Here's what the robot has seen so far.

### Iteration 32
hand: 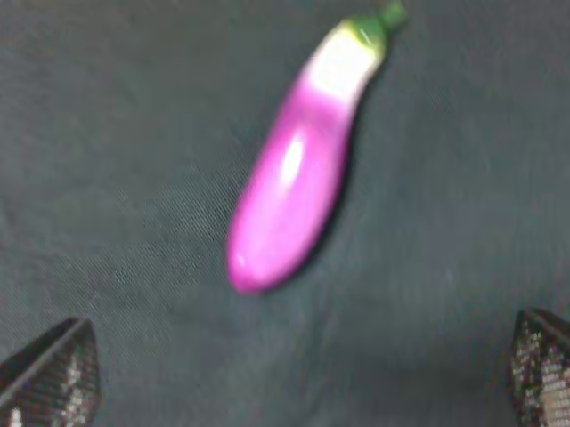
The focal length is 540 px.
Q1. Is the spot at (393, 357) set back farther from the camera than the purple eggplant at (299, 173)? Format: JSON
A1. {"value": true}

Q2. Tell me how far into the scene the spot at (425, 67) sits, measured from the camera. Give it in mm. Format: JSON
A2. {"value_mm": 368}


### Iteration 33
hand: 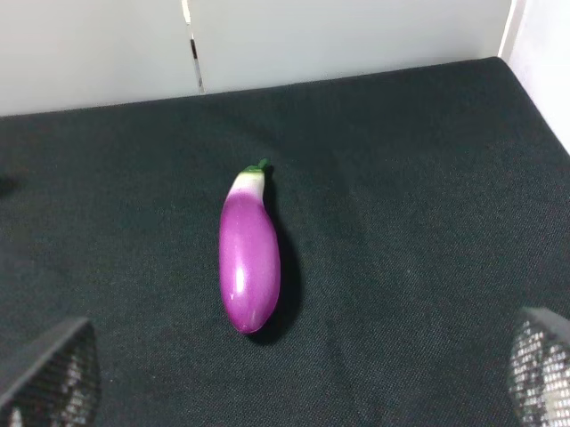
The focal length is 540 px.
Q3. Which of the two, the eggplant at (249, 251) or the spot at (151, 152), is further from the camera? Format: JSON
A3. {"value": "spot at (151, 152)"}

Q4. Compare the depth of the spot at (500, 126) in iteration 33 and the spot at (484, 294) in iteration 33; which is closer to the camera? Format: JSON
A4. {"value": "spot at (484, 294) in iteration 33"}

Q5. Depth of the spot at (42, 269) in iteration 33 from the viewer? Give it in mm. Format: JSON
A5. {"value_mm": 481}

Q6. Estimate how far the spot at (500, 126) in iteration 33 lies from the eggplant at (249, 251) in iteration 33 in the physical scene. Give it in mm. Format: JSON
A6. {"value_mm": 332}

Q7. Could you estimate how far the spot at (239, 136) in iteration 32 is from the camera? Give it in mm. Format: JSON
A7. {"value_mm": 349}

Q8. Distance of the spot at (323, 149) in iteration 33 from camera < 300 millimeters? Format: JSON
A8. {"value": false}

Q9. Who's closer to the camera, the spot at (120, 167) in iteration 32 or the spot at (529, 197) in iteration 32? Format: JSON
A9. {"value": "spot at (120, 167) in iteration 32"}

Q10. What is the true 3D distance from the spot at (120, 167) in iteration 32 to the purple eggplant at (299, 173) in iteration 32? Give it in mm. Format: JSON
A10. {"value_mm": 111}

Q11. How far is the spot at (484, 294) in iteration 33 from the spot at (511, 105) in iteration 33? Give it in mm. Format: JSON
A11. {"value_mm": 271}

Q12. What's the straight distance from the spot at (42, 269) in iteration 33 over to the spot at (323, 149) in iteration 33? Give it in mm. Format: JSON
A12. {"value_mm": 298}

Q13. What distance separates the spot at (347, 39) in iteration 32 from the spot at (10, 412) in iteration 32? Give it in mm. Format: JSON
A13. {"value_mm": 301}

